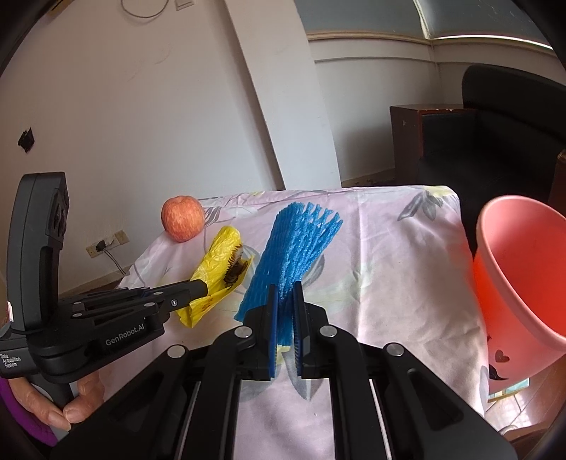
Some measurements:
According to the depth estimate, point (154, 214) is 107.3 cm from the camera.
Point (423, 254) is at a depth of 19.8 cm.
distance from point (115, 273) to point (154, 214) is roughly 60.5 cm
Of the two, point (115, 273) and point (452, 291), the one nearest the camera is point (452, 291).
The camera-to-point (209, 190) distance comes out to 106.4 cm.
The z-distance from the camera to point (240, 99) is 84.5 cm.
